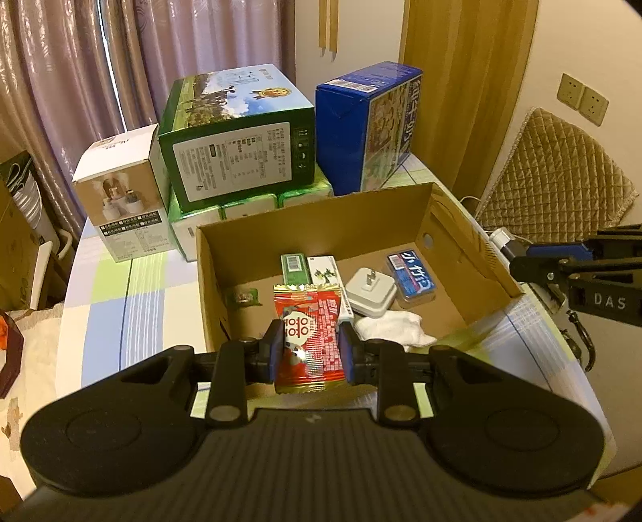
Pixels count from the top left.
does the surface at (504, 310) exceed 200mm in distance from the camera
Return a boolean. true
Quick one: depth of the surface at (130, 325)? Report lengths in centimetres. 38.2cm
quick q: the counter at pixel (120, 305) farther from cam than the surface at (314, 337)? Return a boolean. true
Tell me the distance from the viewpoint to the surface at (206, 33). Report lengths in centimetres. 92.6cm
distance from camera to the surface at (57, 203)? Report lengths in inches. 43.6in
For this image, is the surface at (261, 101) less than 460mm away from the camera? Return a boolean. true
